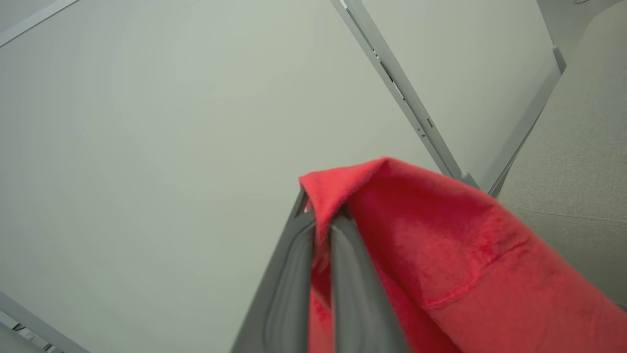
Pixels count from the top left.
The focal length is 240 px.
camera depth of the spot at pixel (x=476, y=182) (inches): 35
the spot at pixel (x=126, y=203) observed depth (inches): 18
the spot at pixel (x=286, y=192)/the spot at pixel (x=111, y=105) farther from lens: spot at pixel (x=286, y=192)
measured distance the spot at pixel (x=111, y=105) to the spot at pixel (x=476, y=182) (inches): 44
